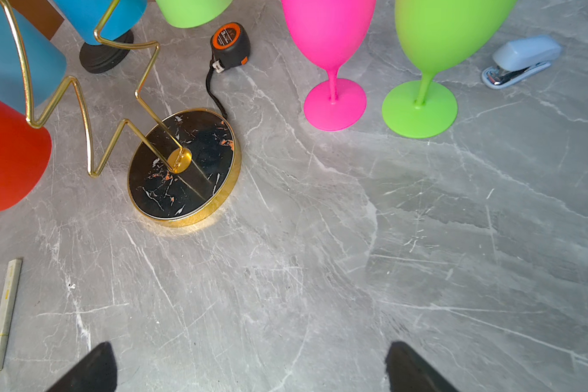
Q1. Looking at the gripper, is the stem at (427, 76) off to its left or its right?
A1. right

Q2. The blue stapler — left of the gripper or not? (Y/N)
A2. N.

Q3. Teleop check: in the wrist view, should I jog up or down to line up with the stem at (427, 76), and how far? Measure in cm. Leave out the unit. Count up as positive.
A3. +5.7

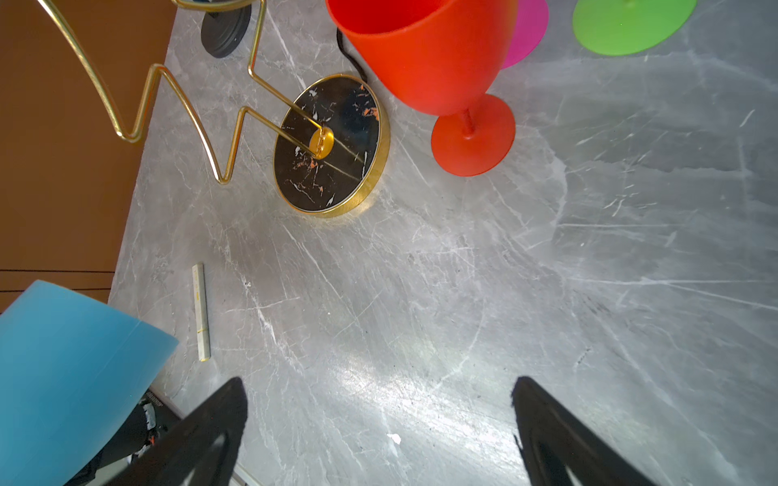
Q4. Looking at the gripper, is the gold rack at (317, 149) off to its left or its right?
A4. left

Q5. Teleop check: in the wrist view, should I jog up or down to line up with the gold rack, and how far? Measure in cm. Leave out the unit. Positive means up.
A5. +3.3

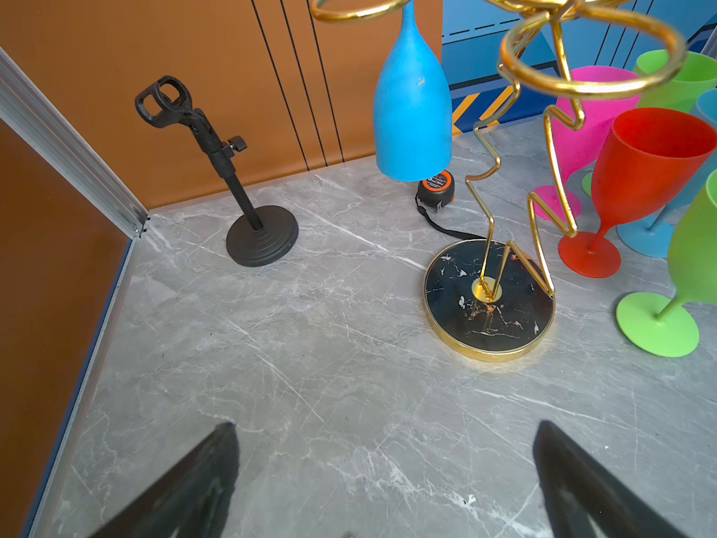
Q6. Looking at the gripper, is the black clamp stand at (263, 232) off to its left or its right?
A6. left

